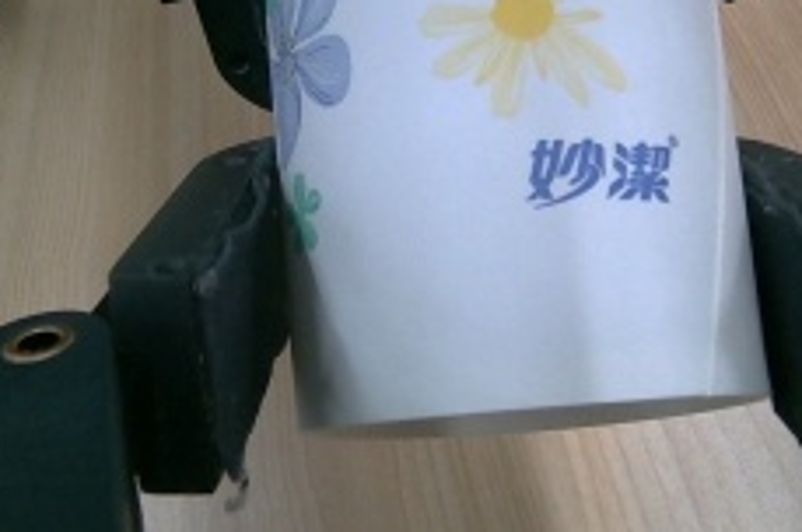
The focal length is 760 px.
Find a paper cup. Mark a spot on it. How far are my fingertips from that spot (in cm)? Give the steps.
Where the fingertips would meet: at (499, 212), depth ≈ 11.2 cm
Paper cup: at (527, 292), depth ≈ 6.8 cm
Ahead = object depth - fingertip depth = 6.8 - 11.2 = -4.4 cm
Right of the fingertips ≈ -0.1 cm
Down from the fingertips ≈ 0.4 cm
Total distance = √(ahead² + right² + down²) = √((-4.4)² + (-0.1)² + 0.4²) = 4.4 cm
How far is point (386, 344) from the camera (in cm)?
7.0
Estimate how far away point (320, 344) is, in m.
0.076
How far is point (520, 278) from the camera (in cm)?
6.8
